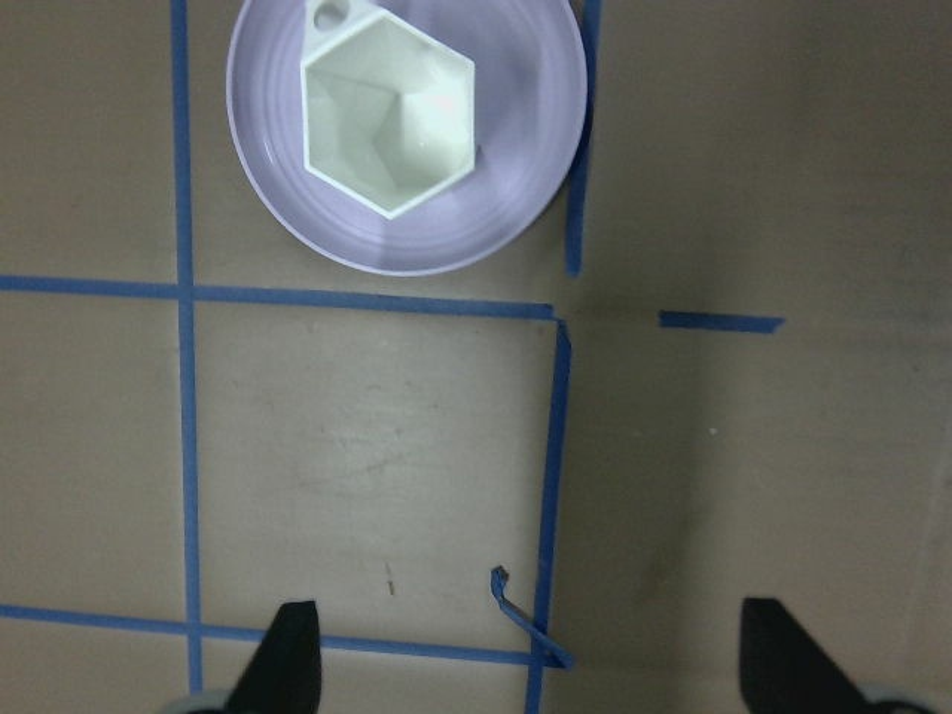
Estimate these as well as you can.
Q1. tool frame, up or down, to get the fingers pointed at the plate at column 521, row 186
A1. up

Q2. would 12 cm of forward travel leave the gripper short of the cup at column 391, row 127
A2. yep

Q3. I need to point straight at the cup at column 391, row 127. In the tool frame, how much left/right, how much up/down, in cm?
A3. left by 6.4, up by 16.7

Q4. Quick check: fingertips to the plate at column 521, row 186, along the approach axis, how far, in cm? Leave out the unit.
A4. 25.2

